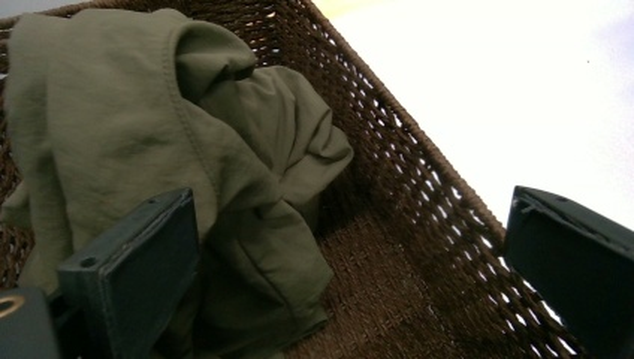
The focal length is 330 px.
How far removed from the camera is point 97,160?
0.333 feet

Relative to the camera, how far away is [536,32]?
1.422ft

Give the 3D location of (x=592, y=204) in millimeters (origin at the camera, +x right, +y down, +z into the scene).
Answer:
(248, 22, 290)

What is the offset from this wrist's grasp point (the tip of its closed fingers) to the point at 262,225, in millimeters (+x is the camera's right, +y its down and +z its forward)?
(-38, 16, 52)

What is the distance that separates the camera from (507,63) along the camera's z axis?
0.398 meters

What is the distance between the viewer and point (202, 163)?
110 mm

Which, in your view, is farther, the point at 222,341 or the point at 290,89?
the point at 290,89

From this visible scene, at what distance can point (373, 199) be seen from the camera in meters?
0.267

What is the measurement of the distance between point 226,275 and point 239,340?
52mm

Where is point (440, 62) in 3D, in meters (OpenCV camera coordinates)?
(0.152, -0.145, 0.400)

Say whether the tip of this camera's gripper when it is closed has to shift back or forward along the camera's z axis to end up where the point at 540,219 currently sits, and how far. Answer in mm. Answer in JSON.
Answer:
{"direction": "back", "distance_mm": 37}

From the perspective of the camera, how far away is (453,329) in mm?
221

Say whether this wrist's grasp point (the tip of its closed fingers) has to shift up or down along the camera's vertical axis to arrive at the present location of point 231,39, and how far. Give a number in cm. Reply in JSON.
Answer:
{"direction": "up", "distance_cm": 6.4}

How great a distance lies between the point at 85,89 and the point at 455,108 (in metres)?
0.343

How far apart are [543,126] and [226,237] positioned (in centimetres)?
35.3

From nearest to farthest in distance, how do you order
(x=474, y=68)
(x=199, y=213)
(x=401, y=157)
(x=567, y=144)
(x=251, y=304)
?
1. (x=199, y=213)
2. (x=251, y=304)
3. (x=401, y=157)
4. (x=567, y=144)
5. (x=474, y=68)

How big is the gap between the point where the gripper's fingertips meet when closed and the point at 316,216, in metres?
0.133

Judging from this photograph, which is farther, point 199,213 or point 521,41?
point 521,41

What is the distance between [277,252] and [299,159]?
0.080 m

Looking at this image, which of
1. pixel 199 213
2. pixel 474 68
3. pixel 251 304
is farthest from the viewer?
pixel 474 68

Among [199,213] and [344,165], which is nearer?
[199,213]

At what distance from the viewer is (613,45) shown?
1.365 feet

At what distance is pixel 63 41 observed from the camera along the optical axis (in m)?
0.107

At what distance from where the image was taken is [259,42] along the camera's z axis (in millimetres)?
340

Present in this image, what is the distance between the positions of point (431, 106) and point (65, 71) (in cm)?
33.1

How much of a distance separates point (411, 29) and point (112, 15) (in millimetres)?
409

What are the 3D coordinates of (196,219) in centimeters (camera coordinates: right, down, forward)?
(-3.6, 1.2, 9.6)
